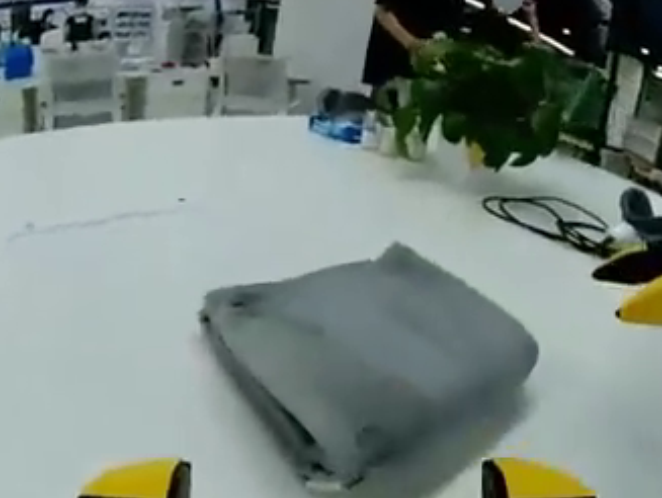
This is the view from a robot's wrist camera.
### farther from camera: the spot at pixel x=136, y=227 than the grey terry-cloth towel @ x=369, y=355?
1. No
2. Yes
2

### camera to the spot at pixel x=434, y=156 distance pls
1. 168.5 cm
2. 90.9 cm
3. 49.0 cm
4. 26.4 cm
2

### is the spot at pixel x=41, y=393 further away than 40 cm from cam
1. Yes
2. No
2

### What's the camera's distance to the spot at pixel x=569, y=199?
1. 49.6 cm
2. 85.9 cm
2

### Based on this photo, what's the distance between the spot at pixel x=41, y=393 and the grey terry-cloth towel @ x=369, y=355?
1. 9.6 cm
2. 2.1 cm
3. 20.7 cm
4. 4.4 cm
3

